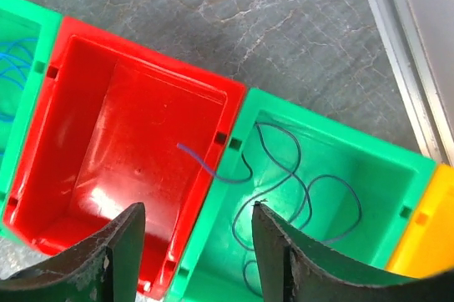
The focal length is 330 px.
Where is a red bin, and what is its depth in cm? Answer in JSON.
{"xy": [118, 104], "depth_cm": 27.7}
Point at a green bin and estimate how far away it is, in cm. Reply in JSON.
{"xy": [388, 175], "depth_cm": 22.0}
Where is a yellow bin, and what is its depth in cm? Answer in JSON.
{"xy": [434, 245], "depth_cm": 27.3}
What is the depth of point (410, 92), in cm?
28.0
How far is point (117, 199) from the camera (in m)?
0.290
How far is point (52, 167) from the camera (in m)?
0.238
